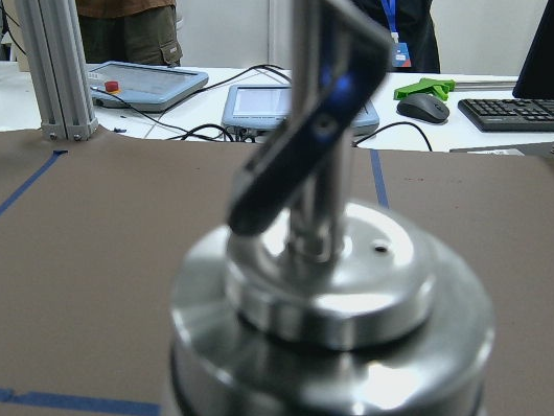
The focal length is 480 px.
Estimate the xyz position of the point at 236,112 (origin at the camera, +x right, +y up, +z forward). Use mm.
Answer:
(-79, 187, 934)

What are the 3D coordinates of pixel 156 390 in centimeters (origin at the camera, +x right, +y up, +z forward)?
(-7.9, -11.9, 31.8)

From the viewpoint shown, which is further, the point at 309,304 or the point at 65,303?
the point at 65,303

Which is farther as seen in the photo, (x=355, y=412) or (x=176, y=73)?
(x=176, y=73)

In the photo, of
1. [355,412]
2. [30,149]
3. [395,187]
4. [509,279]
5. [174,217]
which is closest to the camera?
[355,412]

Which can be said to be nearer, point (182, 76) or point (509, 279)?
point (509, 279)

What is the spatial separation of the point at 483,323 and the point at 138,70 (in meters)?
1.153

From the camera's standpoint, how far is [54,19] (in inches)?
21.47

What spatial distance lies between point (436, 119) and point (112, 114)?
0.656 metres

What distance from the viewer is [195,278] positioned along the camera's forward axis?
15.1 cm

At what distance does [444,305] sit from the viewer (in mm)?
145

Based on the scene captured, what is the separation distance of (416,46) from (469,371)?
1428mm

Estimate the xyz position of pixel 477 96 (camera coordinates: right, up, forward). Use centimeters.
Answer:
(44.8, 25.0, 109.3)

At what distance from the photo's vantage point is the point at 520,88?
68.9cm

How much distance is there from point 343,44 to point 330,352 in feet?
0.254

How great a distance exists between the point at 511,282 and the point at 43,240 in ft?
1.383

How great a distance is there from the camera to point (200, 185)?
545 mm

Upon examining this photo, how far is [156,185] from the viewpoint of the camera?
54.3 centimetres

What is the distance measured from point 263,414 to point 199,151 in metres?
0.522

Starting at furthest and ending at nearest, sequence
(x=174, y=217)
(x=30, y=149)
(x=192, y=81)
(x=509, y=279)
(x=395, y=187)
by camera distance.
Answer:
(x=192, y=81) > (x=30, y=149) > (x=395, y=187) > (x=174, y=217) > (x=509, y=279)

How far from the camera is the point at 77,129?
616 mm

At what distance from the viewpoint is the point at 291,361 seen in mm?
128

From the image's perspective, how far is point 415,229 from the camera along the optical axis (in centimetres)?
15.3
